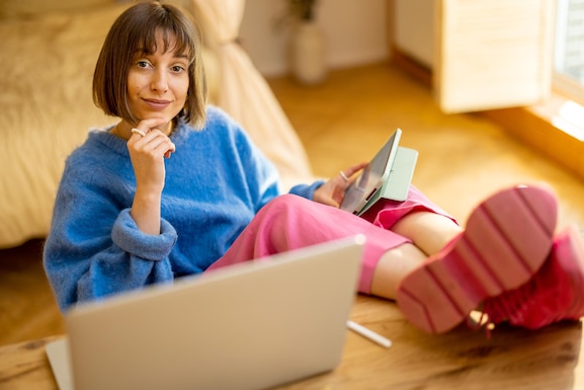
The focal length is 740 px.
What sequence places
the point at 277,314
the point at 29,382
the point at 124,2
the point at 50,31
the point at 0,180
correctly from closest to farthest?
the point at 277,314 → the point at 29,382 → the point at 0,180 → the point at 50,31 → the point at 124,2

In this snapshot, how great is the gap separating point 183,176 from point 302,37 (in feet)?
7.63

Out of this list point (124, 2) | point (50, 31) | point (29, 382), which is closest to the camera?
point (29, 382)

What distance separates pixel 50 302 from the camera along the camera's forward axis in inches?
82.6

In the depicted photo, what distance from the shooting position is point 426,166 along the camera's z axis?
2724 millimetres

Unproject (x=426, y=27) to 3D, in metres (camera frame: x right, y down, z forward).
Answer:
(0.63, -0.78, 3.47)

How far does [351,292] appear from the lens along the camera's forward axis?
899 mm

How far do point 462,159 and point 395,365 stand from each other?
6.02 ft

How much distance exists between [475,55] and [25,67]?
5.25ft

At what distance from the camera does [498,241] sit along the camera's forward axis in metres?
0.94

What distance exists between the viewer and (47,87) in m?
2.34

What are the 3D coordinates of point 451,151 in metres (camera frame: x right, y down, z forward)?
(0.61, -0.17, 2.83)

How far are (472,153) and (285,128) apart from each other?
0.74m

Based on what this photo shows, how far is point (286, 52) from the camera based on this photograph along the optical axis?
386 cm

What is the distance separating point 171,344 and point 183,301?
77 mm

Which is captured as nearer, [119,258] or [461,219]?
[119,258]

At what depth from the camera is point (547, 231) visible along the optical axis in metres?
0.93

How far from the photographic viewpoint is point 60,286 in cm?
124

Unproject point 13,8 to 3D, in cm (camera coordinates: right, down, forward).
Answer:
(-115, -77, 307)

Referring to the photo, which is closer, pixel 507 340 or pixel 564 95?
pixel 507 340

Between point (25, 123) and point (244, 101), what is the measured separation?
743 mm

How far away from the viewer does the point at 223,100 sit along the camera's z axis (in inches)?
98.6

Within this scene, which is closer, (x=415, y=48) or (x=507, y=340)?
(x=507, y=340)
